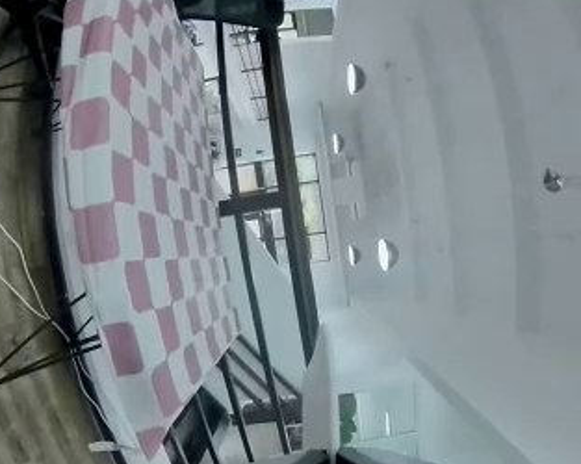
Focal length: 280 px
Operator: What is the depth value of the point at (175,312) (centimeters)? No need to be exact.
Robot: Roughly 58 cm
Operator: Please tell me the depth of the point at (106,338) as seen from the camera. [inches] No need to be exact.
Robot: Roughly 16 in
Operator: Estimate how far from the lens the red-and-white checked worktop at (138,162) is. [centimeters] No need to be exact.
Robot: Roughly 56 cm
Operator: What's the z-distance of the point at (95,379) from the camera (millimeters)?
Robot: Roughly 1044 mm
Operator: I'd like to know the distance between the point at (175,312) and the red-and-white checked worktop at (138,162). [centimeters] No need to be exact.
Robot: Roughly 32 cm
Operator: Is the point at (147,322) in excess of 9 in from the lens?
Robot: Yes
